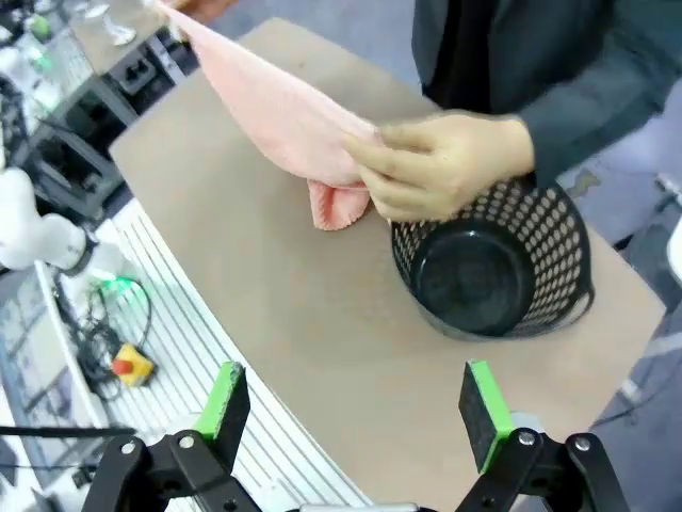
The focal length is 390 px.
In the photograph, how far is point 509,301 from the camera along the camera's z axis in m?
0.59

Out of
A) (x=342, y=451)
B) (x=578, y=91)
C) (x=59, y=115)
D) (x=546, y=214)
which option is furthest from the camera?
(x=59, y=115)

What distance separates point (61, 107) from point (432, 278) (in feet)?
5.85

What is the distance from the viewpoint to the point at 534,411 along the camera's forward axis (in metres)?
0.53

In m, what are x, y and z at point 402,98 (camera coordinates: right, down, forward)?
(0.125, -0.343, 0.752)

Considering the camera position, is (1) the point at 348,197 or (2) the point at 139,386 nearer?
(1) the point at 348,197

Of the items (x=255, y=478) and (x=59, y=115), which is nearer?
(x=255, y=478)

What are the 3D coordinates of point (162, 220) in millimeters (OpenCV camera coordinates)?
(-384, -91, 759)

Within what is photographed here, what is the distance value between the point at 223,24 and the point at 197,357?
258.6 centimetres

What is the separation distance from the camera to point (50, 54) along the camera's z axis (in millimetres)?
1599

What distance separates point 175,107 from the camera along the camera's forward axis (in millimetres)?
874

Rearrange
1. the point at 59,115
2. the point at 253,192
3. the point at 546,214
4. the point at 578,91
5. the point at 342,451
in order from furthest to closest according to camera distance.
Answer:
1. the point at 59,115
2. the point at 253,192
3. the point at 342,451
4. the point at 546,214
5. the point at 578,91

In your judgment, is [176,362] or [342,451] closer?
[342,451]

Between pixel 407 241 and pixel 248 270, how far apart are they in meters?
0.30

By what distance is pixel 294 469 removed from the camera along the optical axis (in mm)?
693

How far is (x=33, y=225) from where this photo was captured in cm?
60.3

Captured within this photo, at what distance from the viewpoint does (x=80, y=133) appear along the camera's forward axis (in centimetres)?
166.6

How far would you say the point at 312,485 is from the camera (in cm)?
67.8

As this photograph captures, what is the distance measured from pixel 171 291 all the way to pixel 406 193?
0.73 m

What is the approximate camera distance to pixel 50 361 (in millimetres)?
803

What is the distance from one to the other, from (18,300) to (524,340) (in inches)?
52.80

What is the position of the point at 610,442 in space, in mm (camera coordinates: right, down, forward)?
(1075, 720, 1163)

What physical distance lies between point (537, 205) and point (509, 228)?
0.300 ft
